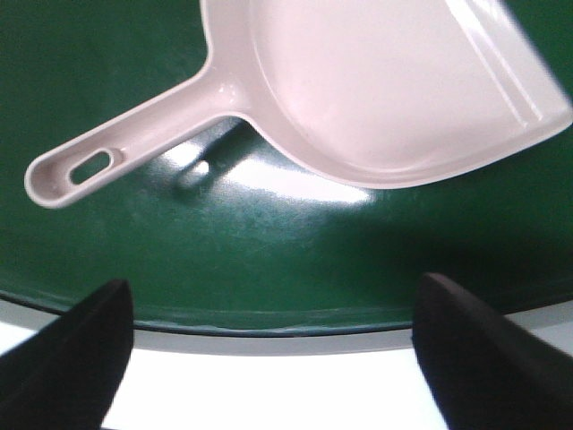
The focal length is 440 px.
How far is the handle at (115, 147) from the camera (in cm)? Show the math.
Real size ≈ 12.4 cm
Endpoints: (28, 194), (224, 90)
Apparent size = √((224 - 28)² + (194 - 90)²) = 222 px
Distance from the camera = focal length · real size / apparent size = 440 · 12.4 / 222 = 24.6 cm
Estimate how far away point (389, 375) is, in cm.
26.6
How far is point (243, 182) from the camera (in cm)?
32.4
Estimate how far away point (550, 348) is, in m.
0.080
